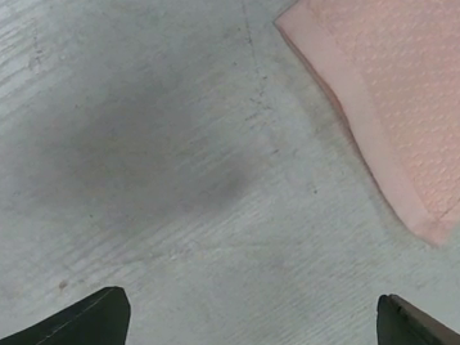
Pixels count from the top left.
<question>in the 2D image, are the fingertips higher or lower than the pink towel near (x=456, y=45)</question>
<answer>Lower.</answer>
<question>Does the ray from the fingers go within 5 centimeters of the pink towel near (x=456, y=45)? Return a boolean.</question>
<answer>False</answer>
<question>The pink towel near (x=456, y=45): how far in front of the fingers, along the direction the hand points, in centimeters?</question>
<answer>12.6 centimeters.</answer>
